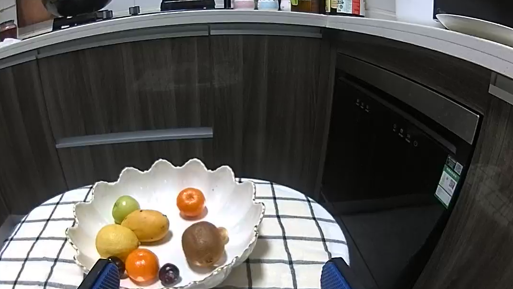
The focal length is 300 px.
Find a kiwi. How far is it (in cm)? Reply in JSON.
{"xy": [202, 243], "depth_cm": 37.7}
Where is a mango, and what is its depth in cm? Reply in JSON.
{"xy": [146, 225], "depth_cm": 42.3}
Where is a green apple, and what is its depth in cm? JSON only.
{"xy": [125, 207], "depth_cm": 45.3}
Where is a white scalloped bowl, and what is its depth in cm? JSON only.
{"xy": [215, 186], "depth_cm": 51.3}
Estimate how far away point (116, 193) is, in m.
0.492
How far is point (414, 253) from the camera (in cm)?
51.8
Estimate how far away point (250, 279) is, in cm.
38.5
